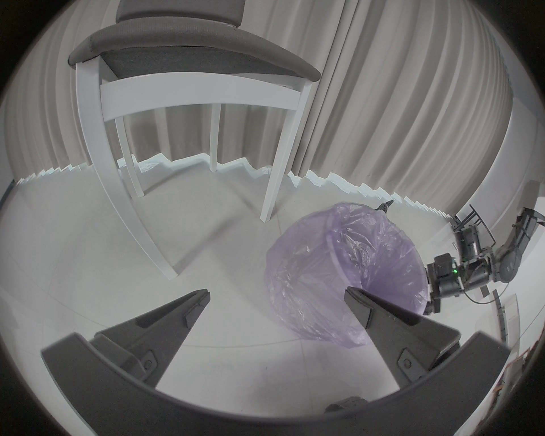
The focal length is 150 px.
> The point at column 362, row 102 further away than the point at column 388, row 197?
No.
> Which is farther from the spot the photo was taken from, the point at column 340, row 119 or the point at column 400, row 216?
The point at column 400, row 216.
> Estimate the distance from the camera to the point at column 279, row 219. Give it in centimeters. No need to be exact.
54 cm.
> i need the depth for the point at column 305, row 95
Give it in centimeters. No need to be exact.
24 cm.
> Estimate the distance from the camera to the point at column 392, row 122. Give it in centimeters. No need to be exact.
53 cm.
> How distant is the point at column 362, row 102 from the point at column 392, row 122 in centimeters? No need to be exact.
21 cm.
